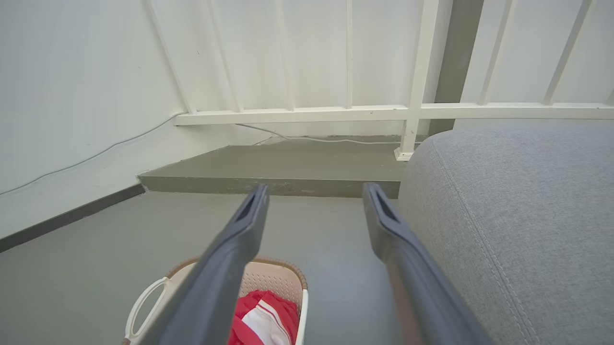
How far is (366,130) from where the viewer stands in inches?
40.54

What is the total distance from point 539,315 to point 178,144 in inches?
42.25

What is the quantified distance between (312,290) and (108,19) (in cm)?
96.8

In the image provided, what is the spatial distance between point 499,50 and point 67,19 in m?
1.22

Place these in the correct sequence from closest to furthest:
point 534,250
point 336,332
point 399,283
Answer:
1. point 399,283
2. point 534,250
3. point 336,332

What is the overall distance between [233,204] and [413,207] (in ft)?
2.02

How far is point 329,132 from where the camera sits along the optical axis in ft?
3.49

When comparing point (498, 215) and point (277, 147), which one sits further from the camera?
point (277, 147)

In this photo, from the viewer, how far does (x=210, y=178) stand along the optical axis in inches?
33.67

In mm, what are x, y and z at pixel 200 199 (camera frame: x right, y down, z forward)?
(-403, 106, 872)

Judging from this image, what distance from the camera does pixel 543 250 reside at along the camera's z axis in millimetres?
209

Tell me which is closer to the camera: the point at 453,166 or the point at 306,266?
the point at 453,166

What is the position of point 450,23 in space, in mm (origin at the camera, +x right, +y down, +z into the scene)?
(494, -515, 793)

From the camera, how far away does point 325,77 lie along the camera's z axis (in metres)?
0.96

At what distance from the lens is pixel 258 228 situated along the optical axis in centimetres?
8.9

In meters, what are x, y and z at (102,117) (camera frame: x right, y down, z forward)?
(-0.692, -0.182, 0.762)

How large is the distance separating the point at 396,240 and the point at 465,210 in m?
0.27

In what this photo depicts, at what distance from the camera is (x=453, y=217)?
298mm

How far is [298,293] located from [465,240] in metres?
0.29

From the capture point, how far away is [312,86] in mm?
985

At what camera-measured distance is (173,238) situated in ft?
2.37

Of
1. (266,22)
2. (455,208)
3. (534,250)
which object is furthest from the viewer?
(266,22)
